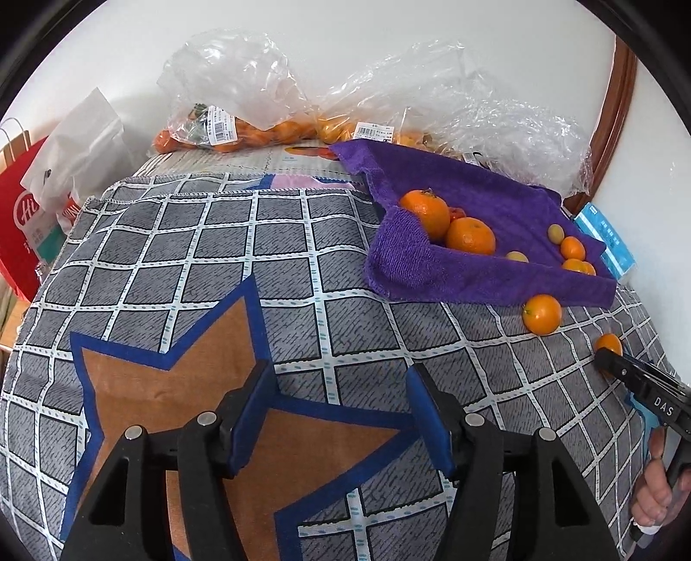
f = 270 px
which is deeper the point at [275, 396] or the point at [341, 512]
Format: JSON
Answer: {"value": "point at [275, 396]"}
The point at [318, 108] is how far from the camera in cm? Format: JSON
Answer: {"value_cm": 31.7}
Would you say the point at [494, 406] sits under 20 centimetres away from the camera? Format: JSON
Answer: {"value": true}
